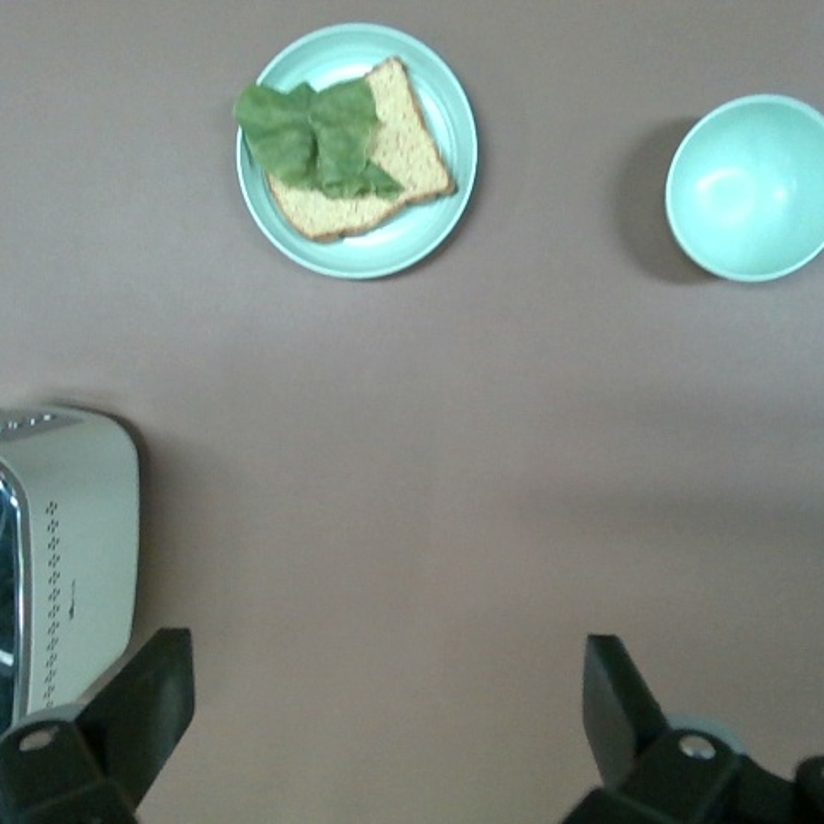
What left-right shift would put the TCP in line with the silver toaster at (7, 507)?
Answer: 10.8 inches left
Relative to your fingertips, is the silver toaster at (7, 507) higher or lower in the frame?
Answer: higher
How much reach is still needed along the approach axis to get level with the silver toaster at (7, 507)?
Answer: 11.0 inches
